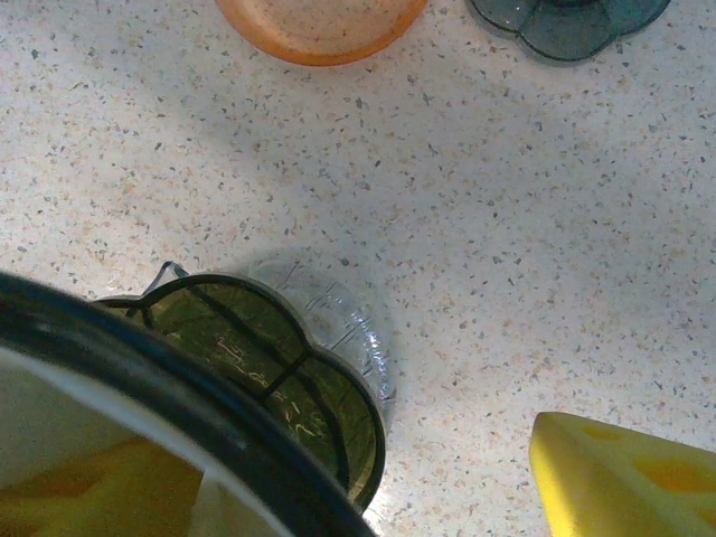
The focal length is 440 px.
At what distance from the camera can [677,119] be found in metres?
0.202

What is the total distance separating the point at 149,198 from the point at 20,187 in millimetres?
63

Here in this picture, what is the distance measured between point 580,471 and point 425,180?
15.2cm

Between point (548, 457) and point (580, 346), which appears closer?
point (548, 457)

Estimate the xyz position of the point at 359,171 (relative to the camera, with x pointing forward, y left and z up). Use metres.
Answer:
(0.205, 0.000, 0.047)

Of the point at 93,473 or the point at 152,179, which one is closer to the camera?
the point at 93,473

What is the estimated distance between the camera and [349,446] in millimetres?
110

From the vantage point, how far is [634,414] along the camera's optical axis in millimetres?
206

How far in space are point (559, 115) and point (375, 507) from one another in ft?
0.671

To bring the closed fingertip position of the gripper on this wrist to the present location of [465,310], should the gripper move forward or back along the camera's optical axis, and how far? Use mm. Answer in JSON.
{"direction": "forward", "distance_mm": 113}

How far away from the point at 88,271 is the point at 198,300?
0.452 ft

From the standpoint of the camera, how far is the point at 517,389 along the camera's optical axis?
8.12 inches

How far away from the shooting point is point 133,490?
6.7 centimetres

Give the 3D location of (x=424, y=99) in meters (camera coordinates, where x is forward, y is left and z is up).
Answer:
(0.204, -0.030, 0.081)

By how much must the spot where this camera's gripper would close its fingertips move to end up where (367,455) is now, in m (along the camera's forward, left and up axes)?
(0.019, -0.001, -0.012)

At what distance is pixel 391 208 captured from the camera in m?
0.205

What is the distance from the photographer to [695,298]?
204 millimetres

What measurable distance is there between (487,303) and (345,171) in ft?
0.298

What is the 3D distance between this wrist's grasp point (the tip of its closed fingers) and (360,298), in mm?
116

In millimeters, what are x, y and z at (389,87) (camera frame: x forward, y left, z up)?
(204, -14, 86)

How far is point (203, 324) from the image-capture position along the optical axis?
105mm

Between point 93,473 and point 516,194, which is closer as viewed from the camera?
point 93,473

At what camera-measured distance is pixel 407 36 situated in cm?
20.3

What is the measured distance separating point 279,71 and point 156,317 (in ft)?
0.478

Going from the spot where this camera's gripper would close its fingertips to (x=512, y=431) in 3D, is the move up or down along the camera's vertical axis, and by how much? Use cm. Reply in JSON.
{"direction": "down", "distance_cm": 4.1}
